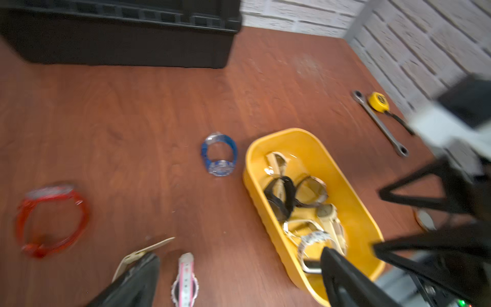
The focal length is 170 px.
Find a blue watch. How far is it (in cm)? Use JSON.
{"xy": [220, 167], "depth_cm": 29.1}
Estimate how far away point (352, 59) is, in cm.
65.1
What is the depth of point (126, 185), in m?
0.266
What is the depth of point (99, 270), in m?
0.216
